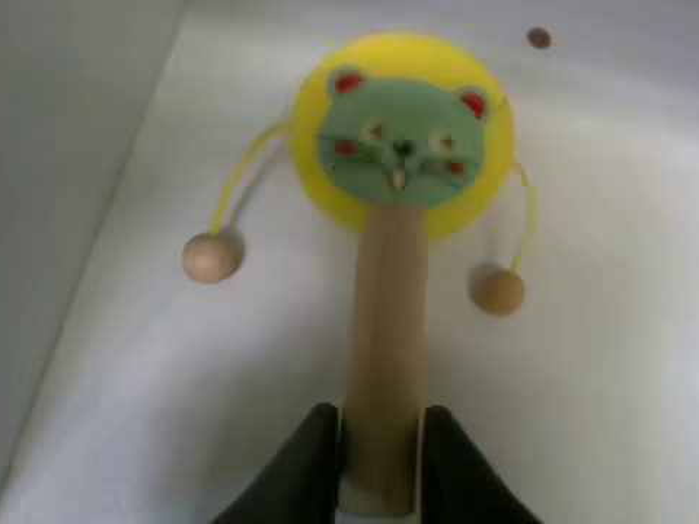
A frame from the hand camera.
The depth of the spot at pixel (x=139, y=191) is 13 centimeters.
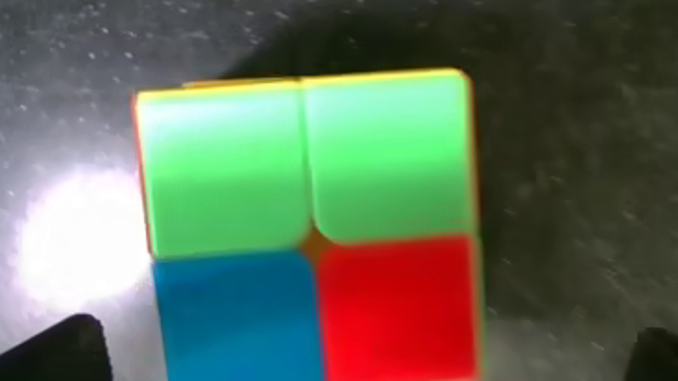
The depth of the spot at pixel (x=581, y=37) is 14 centimeters.
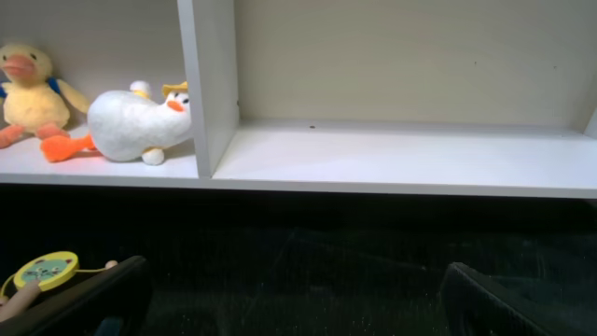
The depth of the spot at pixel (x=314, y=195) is 45 centimeters.
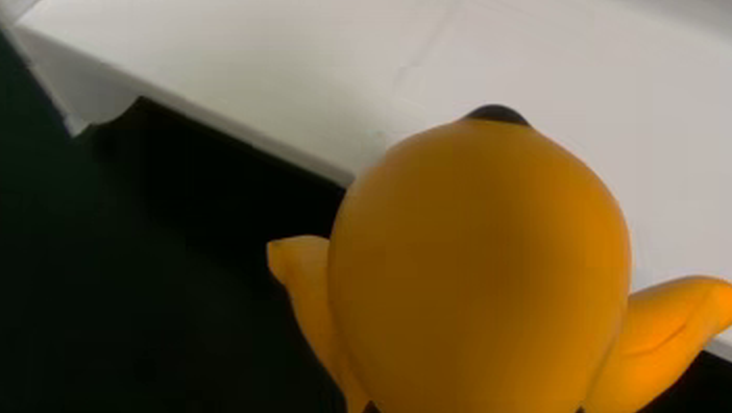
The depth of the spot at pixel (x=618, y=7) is 29 centimeters.
